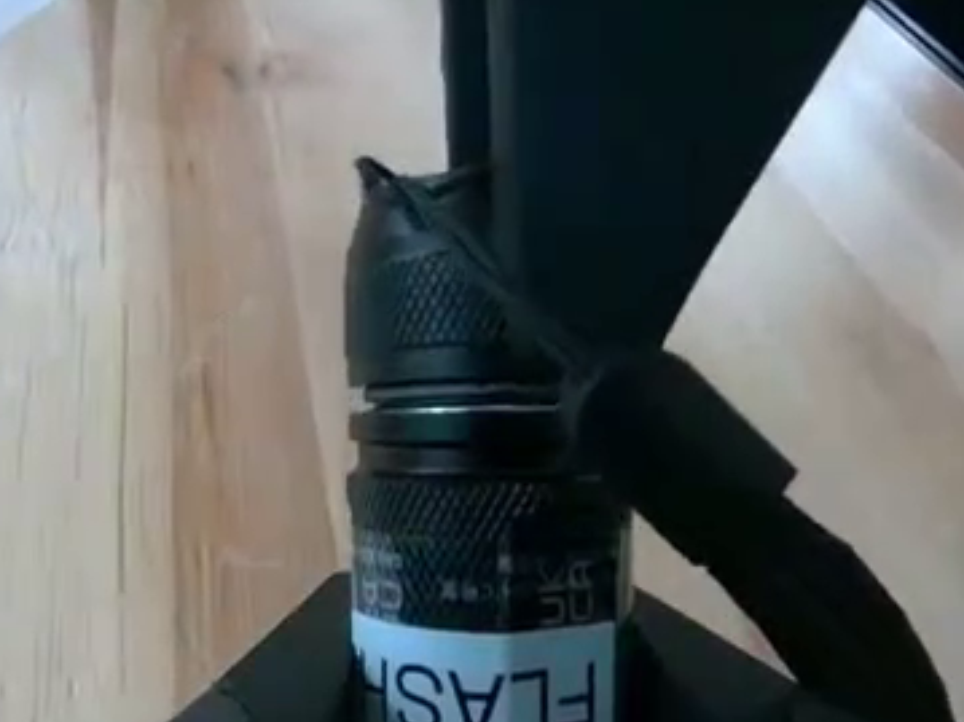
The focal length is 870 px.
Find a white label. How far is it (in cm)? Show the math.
Pixel: (487, 704)
Edge pixels: (360, 691), (612, 701)
Apparent size = √((612 - 360)² + (701 - 691)²) = 252 px
Actual size ≈ 2.2 cm
Depth = focal length · actual size / apparent size = 870 · 2.2 / 252 = 7.6 cm
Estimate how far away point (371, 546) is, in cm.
7.7
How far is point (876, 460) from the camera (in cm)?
21.1
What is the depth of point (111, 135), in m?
0.24
